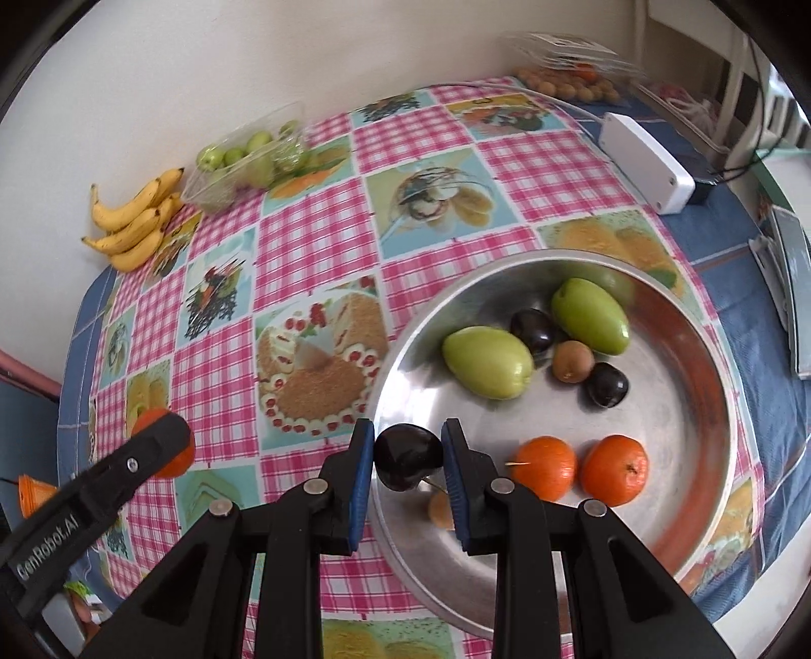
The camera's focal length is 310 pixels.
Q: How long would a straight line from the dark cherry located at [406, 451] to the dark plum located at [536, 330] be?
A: 11 cm.
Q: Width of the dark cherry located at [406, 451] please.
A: 3 cm.
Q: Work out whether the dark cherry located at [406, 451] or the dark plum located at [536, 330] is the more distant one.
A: The dark plum.
